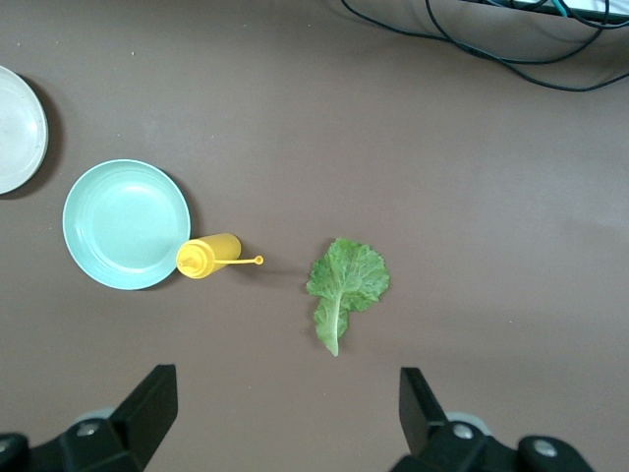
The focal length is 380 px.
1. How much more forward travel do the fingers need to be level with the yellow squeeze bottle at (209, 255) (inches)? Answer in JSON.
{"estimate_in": 11.6}
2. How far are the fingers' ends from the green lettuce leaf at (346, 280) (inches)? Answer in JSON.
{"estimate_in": 16.4}
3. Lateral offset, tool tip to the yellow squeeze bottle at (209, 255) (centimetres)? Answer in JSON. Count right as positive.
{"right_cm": -11.4}
